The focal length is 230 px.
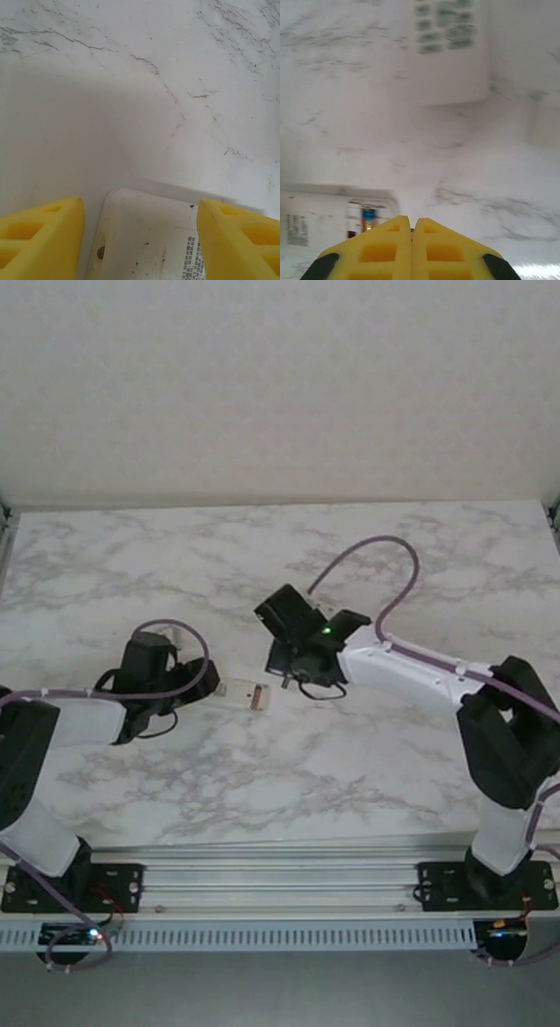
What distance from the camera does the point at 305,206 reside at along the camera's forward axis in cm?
18.5

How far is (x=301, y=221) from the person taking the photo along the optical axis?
7.19 inches

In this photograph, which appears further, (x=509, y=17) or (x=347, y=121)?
(x=347, y=121)

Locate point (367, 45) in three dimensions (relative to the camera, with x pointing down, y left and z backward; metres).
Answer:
(-0.078, 0.044, -0.188)

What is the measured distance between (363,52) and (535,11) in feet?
0.427

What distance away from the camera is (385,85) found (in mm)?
184

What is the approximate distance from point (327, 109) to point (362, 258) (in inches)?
6.20

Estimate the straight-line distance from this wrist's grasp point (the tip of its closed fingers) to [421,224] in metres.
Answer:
0.012

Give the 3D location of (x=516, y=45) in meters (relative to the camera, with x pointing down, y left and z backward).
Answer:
(-0.066, -0.067, -0.162)

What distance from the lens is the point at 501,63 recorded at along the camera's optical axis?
0.164 m

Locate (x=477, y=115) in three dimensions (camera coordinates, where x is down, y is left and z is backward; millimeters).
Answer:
(-18, -41, -168)

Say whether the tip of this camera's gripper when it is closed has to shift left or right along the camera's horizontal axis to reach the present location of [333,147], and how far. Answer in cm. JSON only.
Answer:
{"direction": "left", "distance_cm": 7.1}

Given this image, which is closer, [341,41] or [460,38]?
[460,38]

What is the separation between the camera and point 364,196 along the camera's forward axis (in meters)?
0.188

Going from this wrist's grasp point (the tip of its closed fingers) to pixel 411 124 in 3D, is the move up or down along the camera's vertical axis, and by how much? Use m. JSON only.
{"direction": "up", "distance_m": 0.049}

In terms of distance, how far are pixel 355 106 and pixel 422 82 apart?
6.4 cm

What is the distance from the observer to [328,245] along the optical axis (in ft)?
0.580

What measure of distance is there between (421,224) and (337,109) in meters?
0.144

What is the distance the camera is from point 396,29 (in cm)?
18.2

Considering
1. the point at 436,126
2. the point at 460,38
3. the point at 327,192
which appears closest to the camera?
the point at 460,38

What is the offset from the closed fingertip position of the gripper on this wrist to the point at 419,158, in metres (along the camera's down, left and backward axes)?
(-0.023, -0.003, -0.085)

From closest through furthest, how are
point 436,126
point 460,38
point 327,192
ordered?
point 460,38
point 436,126
point 327,192

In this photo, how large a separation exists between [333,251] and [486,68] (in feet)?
0.447

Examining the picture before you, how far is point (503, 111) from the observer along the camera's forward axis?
0.537 ft

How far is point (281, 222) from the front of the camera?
7.36 inches

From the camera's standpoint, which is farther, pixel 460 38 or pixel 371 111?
pixel 371 111

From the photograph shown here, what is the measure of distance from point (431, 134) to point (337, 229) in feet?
0.337
